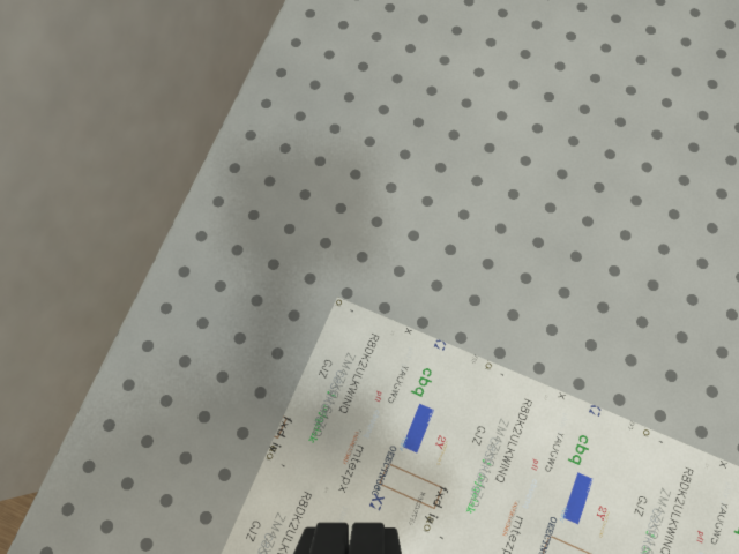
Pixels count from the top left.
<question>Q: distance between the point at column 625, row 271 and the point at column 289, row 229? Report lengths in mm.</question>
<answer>129 millimeters</answer>
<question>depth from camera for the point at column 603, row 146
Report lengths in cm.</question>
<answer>22.4 centimeters</answer>
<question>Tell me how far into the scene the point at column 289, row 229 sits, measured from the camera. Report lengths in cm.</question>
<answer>21.8 centimeters</answer>
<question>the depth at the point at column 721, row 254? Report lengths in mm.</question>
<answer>213 millimeters</answer>
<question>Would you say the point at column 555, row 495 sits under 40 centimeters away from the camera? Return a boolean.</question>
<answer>true</answer>
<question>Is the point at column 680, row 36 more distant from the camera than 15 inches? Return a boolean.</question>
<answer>false</answer>
